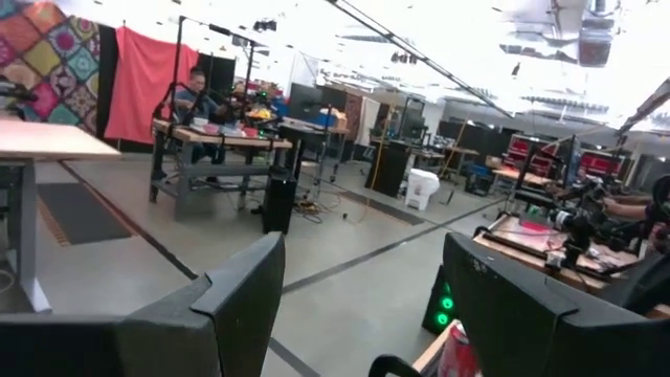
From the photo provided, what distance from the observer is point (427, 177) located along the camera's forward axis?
5.32 metres

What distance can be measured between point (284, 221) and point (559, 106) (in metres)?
4.21

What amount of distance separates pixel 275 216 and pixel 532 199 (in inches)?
90.02

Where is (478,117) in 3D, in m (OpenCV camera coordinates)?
(2.285, -1.184, 5.445)

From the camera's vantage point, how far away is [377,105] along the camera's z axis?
565.1cm

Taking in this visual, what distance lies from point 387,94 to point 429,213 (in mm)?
2052

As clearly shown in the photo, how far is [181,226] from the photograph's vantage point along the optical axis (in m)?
3.12

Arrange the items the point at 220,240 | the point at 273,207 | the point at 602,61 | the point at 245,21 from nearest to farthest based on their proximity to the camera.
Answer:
1. the point at 220,240
2. the point at 273,207
3. the point at 602,61
4. the point at 245,21

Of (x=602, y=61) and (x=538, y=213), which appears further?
(x=602, y=61)

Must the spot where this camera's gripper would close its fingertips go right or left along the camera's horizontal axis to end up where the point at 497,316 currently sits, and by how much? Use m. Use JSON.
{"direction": "right", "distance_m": 0.027}

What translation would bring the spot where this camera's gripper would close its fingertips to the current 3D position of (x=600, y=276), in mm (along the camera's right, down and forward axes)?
(1142, 356, 1358)

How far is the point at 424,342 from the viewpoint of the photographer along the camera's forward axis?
2.21 m

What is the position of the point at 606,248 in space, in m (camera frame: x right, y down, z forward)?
(1.345, 0.286, 1.674)

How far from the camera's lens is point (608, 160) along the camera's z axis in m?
4.58

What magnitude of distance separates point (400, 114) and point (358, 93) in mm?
771

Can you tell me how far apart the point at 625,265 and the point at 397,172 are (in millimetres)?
4184

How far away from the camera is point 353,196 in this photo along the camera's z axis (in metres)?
5.36

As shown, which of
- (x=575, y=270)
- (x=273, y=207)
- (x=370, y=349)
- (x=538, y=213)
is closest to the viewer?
(x=575, y=270)

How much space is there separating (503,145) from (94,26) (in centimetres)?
605.4

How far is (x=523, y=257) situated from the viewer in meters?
1.56

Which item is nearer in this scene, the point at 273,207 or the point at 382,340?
the point at 382,340

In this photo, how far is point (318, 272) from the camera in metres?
2.85

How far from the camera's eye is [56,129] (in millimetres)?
2008

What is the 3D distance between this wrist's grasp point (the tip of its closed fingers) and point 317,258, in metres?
3.06

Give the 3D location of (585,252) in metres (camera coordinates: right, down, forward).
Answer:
(1.198, 0.297, 1.617)

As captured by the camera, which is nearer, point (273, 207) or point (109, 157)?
point (109, 157)

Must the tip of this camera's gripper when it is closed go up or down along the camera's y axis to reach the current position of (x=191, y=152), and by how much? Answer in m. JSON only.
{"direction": "up", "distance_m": 0.393}
